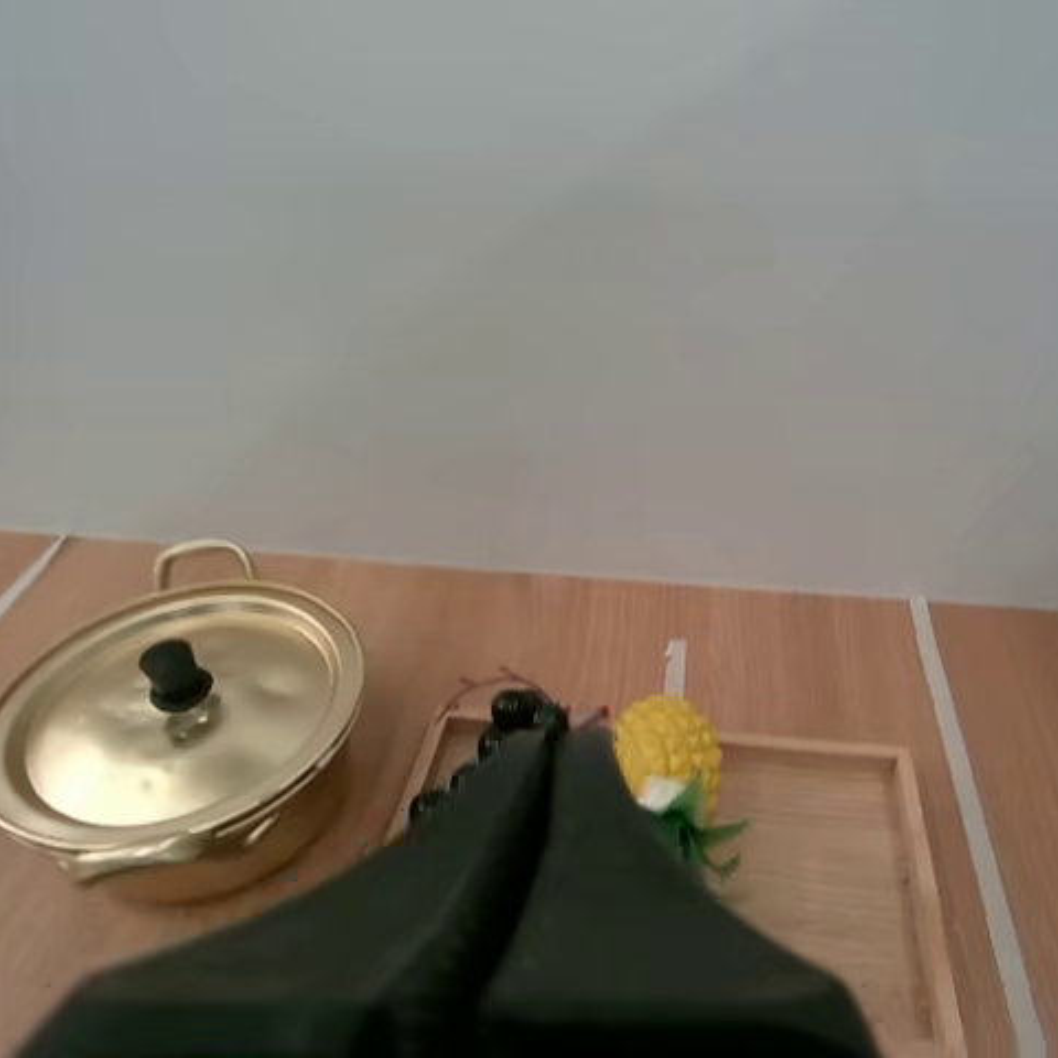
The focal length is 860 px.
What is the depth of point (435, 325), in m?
0.50
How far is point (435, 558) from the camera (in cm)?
61.2
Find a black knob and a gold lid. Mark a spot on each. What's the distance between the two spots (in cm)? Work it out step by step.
Black knob: at (181, 684), depth ≈ 39.7 cm
Gold lid: at (93, 754), depth ≈ 38.3 cm
Offset in the image plane ≈ 4.4 cm
Depth offset = 39.7 − 38.3 = 1.4 cm
Straight-line distance = √(offset in the image plane² + depth offset²) = √(4.4² + 1.4²) = 4.6 cm
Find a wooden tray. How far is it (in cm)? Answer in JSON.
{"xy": [834, 880], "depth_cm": 41.5}
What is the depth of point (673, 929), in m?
0.06
